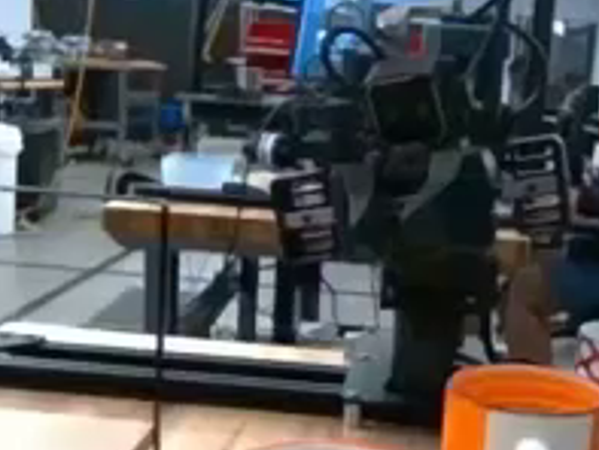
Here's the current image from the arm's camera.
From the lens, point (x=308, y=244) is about 62.9cm away.
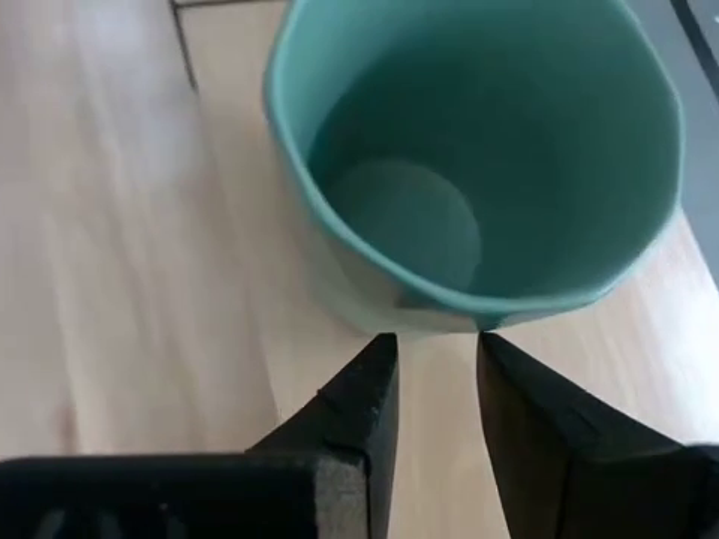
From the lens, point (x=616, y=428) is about 6.2cm away.
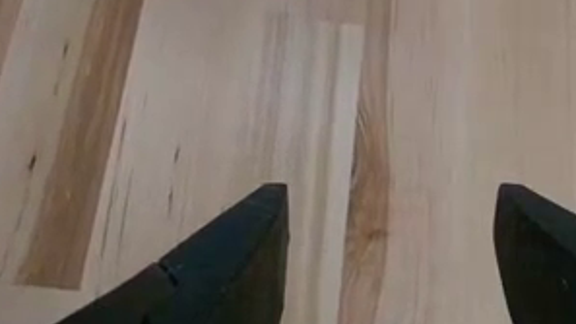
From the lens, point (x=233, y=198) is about 23.3cm away.
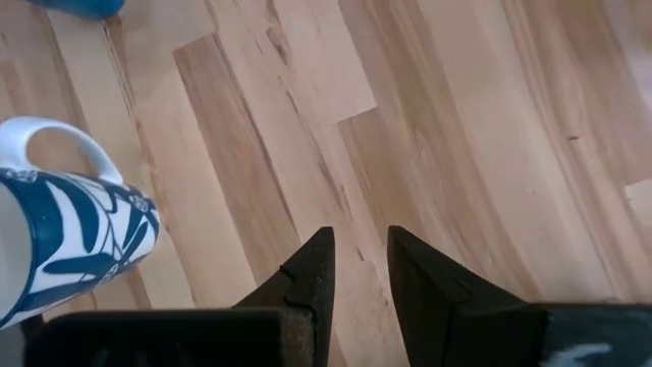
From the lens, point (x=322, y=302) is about 6.8cm away.
